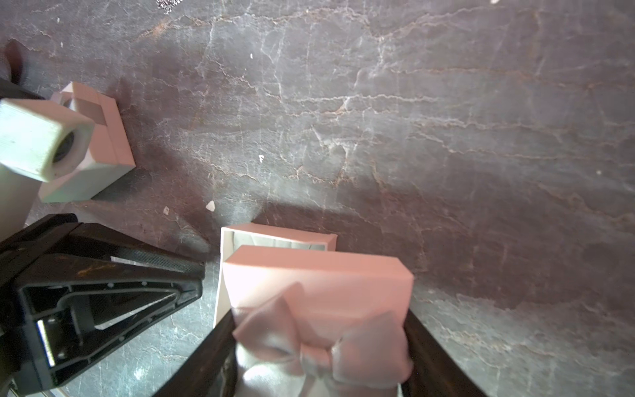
Depth reading at the spot at 443,337? (Unit: millimetres) -> about 140 mm
Give the 3D distance separating the spot at 476,359 and the spot at 443,337. (Unit: millimetres) -> about 20 mm
Depth of the spot at 463,263 from the viewer? (Unit: millimetres) -> about 138 mm
